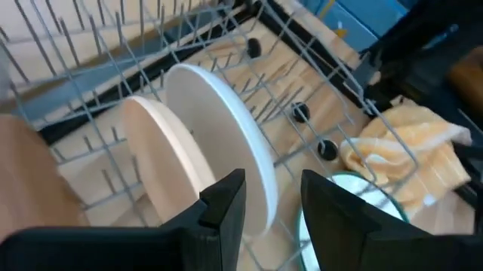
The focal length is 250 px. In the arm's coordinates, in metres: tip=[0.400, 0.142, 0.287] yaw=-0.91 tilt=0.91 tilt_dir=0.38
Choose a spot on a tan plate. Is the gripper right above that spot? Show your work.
Tan plate: pixel (176, 161)
Spot straight below the gripper: (183, 244)
Offset right in the picture ≈ -0.036 m
Offset up in the picture ≈ 0.032 m
Picture right, in the arm's axes = (cos(yaw), sin(yaw)) = (cos(-0.91), sin(-0.91)) = (0.614, -0.790)
Picture up, in the arm's axes = (-sin(yaw), cos(yaw)) = (0.790, 0.614)
Move = offset right × picture right + offset up × picture up = -0.036 × (0.614, -0.790) + 0.032 × (0.790, 0.614) = (0.003, 0.048) m
Target = tip + move = (0.400, 0.142) + (0.003, 0.048) = (0.403, 0.190) m
Distance to move = √(0.003² + 0.048²) = 0.048 m
Lined up (within 0.02 m)? 0.048 ≥ 0.02, so no
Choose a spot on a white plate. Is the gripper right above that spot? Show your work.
White plate: pixel (204, 101)
Spot straight below the gripper: (183, 244)
Offset right in the picture ≈ -0.022 m (as if seen from straight overhead; perspective puts the point's pixel right of the landing spot)
Offset up in the picture ≈ 0.088 m
Picture right, in the arm's axes = (cos(yaw), sin(yaw)) = (cos(-0.91), sin(-0.91)) = (0.614, -0.790)
Picture up, in the arm's axes = (-sin(yaw), cos(yaw)) = (0.790, 0.614)
Move = offset right × picture right + offset up × picture up = -0.022 × (0.614, -0.790) + 0.088 × (0.790, 0.614) = (0.056, 0.071) m
Target = tip + move = (0.400, 0.142) + (0.056, 0.071) = (0.456, 0.213) m
Distance to move = √(0.056² + 0.071²) = 0.090 m
Lined up (within 0.02 m)? 0.090 ≥ 0.02, so no
